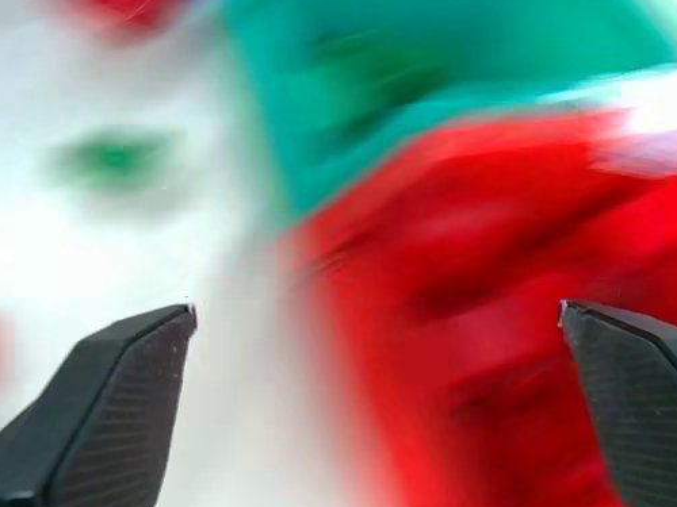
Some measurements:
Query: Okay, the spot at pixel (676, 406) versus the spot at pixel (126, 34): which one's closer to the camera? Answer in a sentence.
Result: Comparing how far the spot at pixel (676, 406) and the spot at pixel (126, 34) are from the camera, the nearer is the spot at pixel (676, 406).
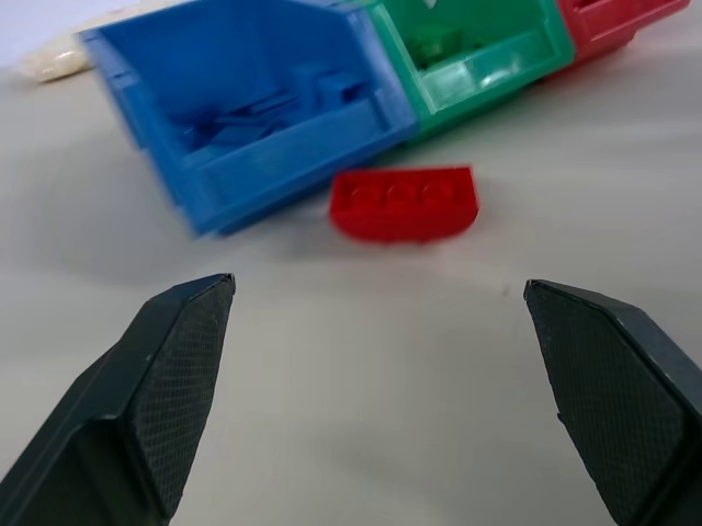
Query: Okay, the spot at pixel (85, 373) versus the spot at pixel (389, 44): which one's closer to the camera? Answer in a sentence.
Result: Comparing how far the spot at pixel (85, 373) and the spot at pixel (389, 44) are from the camera, the nearer is the spot at pixel (85, 373).
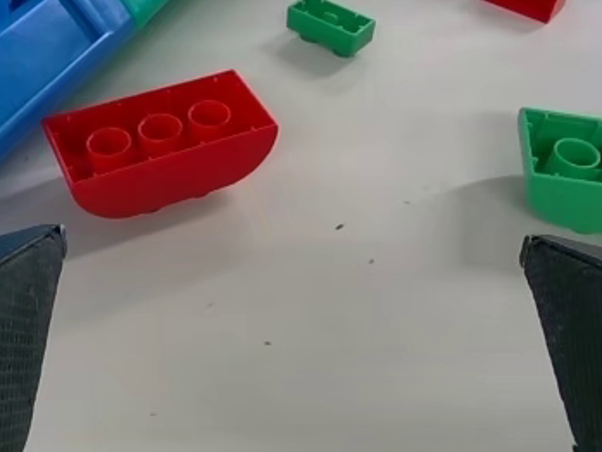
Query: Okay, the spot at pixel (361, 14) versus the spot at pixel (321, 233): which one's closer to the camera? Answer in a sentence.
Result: Comparing how far the spot at pixel (361, 14) and the spot at pixel (321, 233) are from the camera, the nearer is the spot at pixel (321, 233).
